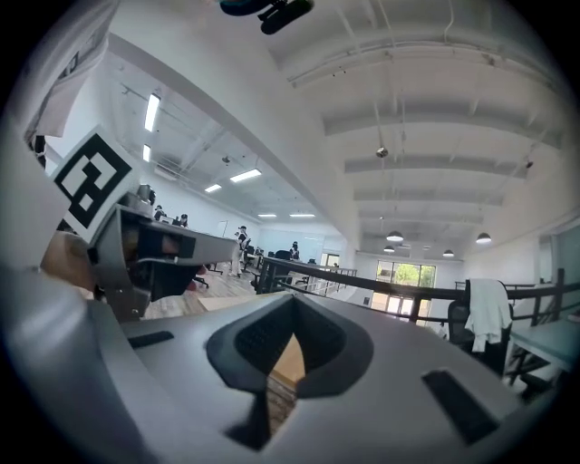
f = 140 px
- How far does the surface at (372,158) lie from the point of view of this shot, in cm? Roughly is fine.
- 294 centimeters.
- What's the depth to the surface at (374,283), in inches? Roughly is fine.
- 37 inches.
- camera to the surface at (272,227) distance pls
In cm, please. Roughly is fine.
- 633 centimeters.
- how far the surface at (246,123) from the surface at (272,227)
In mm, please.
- 5286 millimeters.
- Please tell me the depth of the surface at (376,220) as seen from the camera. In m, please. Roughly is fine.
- 5.25 meters.
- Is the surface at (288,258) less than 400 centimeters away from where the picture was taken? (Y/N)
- Y.
